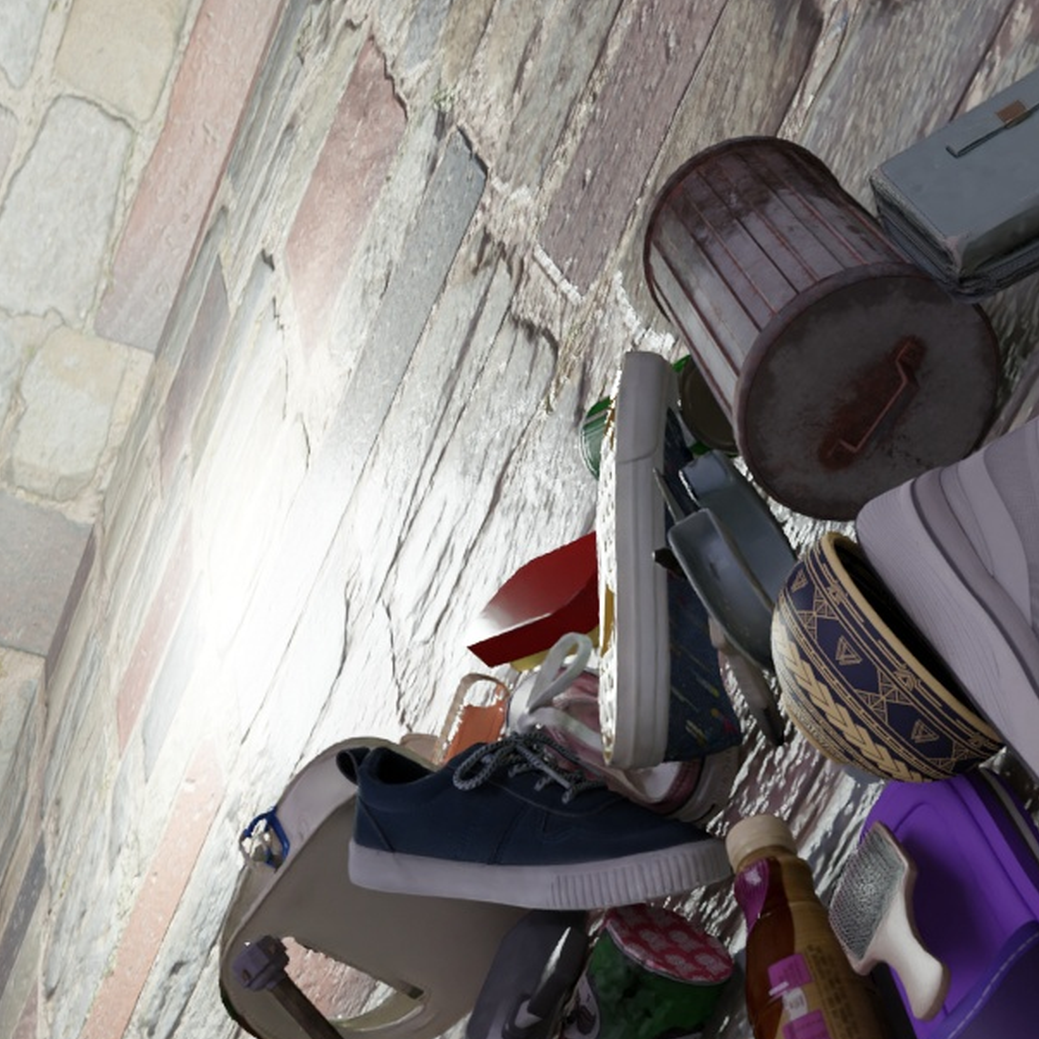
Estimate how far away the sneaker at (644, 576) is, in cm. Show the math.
Edges: (623, 357), (697, 759)
Physical size across the line of sight ~ 22.0 cm
Size in pixels = sqrt((697 - 623)**2 + (759 - 357)**2) = 409 px
Focal length ~ 1580 px
Distance from the camera = focal length * physical size / size in pixels = 1580 * 22.0 / 409 = 85.0 cm
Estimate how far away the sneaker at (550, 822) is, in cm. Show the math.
Edges: (351, 837), (722, 840)
Physical size across the line of sight ~ 20.2 cm
Size in pixels = sqrt((722 - 351)**2 + (840 - 837)**2) = 371 px
Distance from the camera = focal length * physical size / size in pixels = 1580 * 20.2 / 371 = 86.0 cm
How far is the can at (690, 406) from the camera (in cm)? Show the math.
Edges: (578, 429), (719, 404)
Physical size across the line of sight ~ 8.7 cm
Size in pixels = sqrt((719 - 578)**2 + (429 - 404)**2) = 143 px
Distance from the camera = focal length * physical size / size in pixels = 1580 * 8.7 / 143 = 96.1 cm
